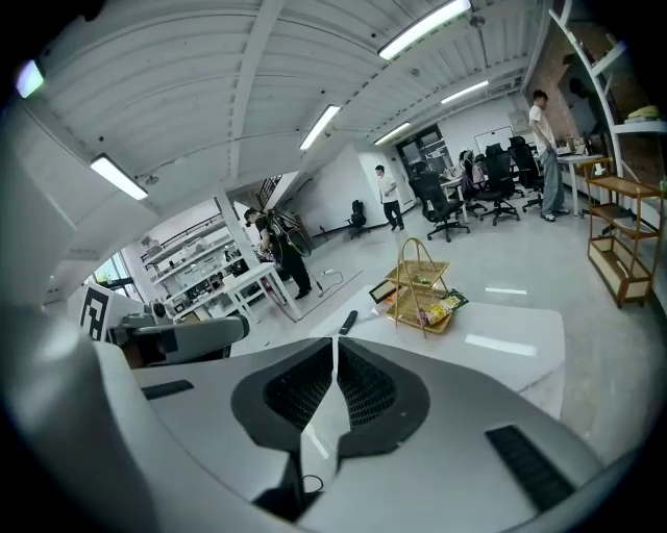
### What depth does the camera see the spot at pixel (289, 299) at? (in feet) Tell me briefly.
Depth: 5.7 feet.

### Which of these is closer to the viewer: the spot at pixel (193, 246) or the spot at pixel (438, 257)? Tell me briefly.
Looks like the spot at pixel (438, 257).

### camera to the spot at pixel (299, 263) distance pls
(in feet) Tell me briefly.
Looks like 7.8 feet.

### Seen from the camera, which is farther off, the spot at pixel (348, 301) or the spot at pixel (220, 195)? Tell me briefly.
The more distant is the spot at pixel (220, 195).

### distance camera the spot at pixel (409, 197)
(in feet) Tell me briefly.
It's roughly 17.2 feet from the lens.

### How much is the distance from the spot at pixel (193, 246) to the spot at pixel (220, 195)? (in feet) Tell me briefly.
It's about 4.4 feet.

### Say how far the spot at pixel (299, 263) is from the spot at pixel (409, 197). (in feet) Tell me briefly.
It's about 16.1 feet.

